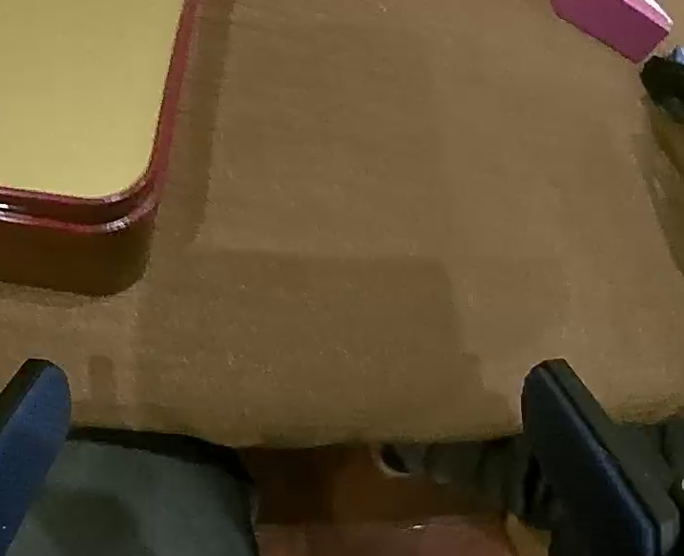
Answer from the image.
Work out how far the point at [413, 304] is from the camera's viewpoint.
The point at [413, 304] sits about 0.203 metres away.

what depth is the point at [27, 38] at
Estimated at 0.184 metres.

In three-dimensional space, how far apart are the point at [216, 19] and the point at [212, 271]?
I'd say 0.111 metres.

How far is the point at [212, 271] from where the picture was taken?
0.182 metres from the camera.

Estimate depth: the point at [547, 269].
That's 0.231 metres.

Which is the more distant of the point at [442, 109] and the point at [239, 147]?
Looks like the point at [442, 109].

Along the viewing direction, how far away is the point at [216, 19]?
The point at [216, 19] sits about 0.221 metres away.

